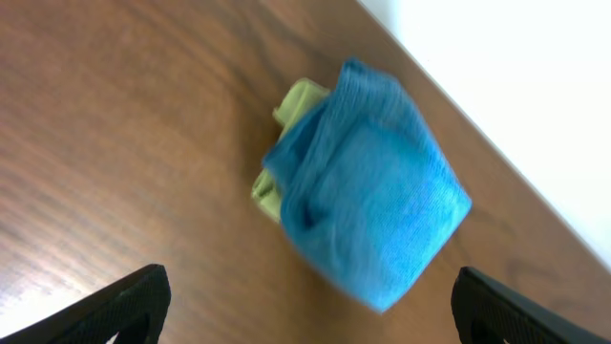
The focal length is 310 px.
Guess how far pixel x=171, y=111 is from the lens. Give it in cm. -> Around 23.6 cm.
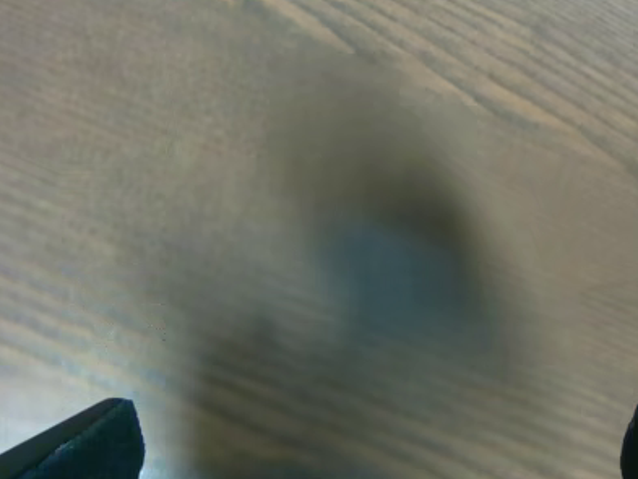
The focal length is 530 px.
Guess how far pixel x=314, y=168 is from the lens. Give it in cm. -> Around 23.7 cm.
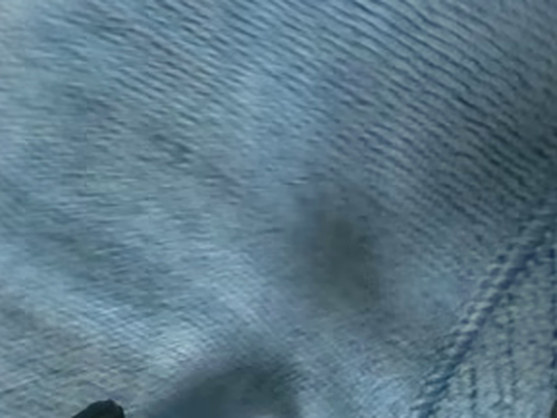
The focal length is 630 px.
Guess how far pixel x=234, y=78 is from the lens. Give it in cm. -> Around 12.9 cm.
